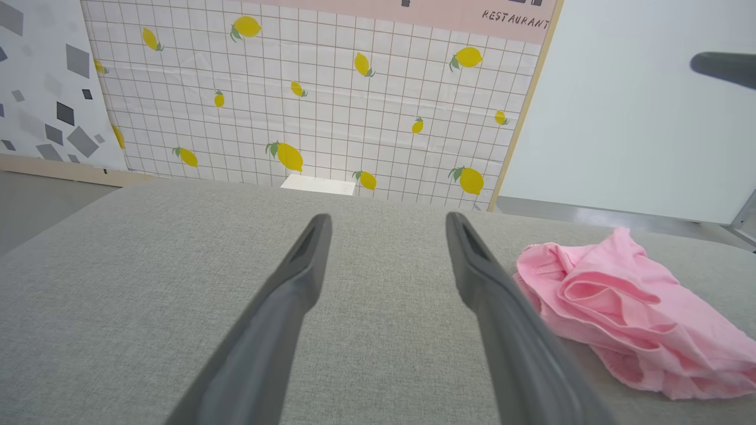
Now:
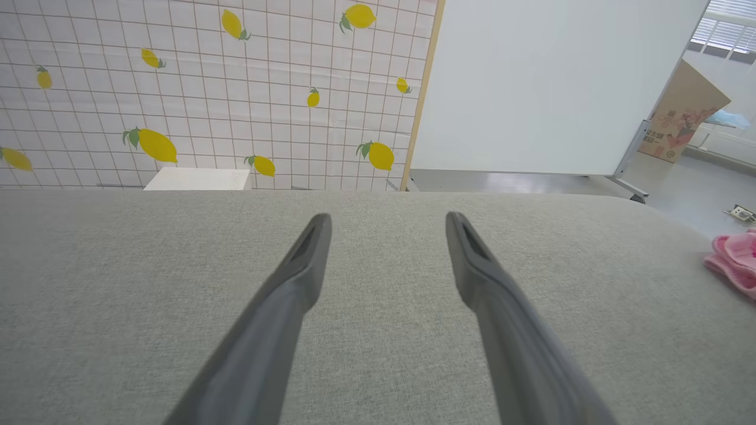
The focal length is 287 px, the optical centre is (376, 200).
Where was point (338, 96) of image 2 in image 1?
[440, 125]
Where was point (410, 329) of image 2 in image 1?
hidden
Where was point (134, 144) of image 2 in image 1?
[273, 154]
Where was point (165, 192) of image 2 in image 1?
[328, 194]
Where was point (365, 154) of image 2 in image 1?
[456, 178]
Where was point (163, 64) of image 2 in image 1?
[305, 93]
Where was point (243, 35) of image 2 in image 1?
[369, 73]
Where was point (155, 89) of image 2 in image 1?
[296, 112]
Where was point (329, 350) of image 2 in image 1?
[466, 314]
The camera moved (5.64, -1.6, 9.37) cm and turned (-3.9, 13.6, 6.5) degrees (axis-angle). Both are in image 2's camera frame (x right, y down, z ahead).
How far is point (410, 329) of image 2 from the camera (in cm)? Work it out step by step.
Match in image 1: hidden, so can't triangulate
Depth ≈ 19.6 cm
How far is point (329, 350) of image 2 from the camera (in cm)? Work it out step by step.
Match in image 1: (466, 314)
Lens distortion: small
With the camera's turn undone = (466, 314) rotated by (3.9, -13.6, -6.5) degrees = (404, 281)
Shift in x = 404 - 329 = 75 px
Pixels from centre = 404 - 376 = 28 px
Depth = (focal length · move right - pixels from centre · move ahead) / shift = (287 · 5.64 - 28 · 9.37) / 75 = (1618.68 - 262.36) / 75 = 1356.32 / 75 = 18.1 cm
